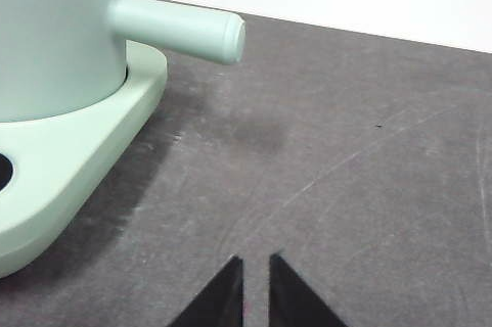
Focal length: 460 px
### If I'm looking through this camera, how far away is the steamer @ (16, 41)?
A) 35 millimeters B) 251 millimeters C) 130 millimeters D) 67 millimeters
B) 251 millimeters

### Shift needed to aim at the steamer @ (16, 41), excluding any forward motion?
A) right 130 millimeters / down 42 millimeters B) left 130 millimeters / up 42 millimeters C) left 130 millimeters / down 42 millimeters D) right 130 millimeters / up 42 millimeters
B) left 130 millimeters / up 42 millimeters

